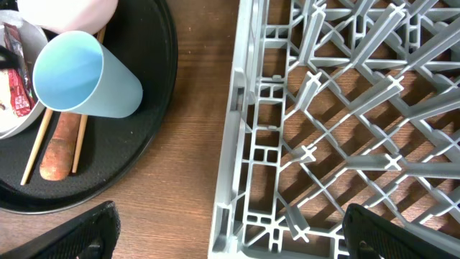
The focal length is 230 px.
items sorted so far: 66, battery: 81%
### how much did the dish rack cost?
I can't tell the rack's price from a photo.

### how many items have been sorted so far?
66 items

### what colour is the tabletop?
The tabletop is brown.

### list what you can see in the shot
I can see a dish rack, a dark tray, a light blue cup, a bowl with a red packet in it, some wooden sticks and a brown tabletop.

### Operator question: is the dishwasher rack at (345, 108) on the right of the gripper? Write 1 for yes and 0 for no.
1

